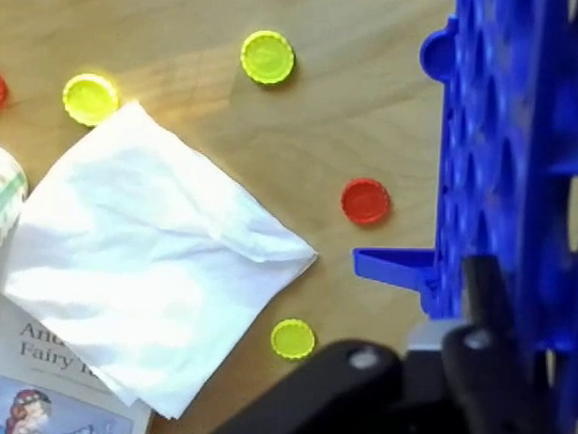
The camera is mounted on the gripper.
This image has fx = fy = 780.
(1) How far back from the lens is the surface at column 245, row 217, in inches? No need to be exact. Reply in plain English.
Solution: From the viewpoint of this photo, the surface at column 245, row 217 is 21 inches away.
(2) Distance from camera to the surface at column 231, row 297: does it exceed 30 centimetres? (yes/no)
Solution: yes
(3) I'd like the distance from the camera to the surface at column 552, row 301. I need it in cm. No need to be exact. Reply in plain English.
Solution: From the lens, the surface at column 552, row 301 is about 13 centimetres away.
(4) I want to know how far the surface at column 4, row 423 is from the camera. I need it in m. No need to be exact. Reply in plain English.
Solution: Along the camera's viewing axis, the surface at column 4, row 423 is 0.61 metres out.
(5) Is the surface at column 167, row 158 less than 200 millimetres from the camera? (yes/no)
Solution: no
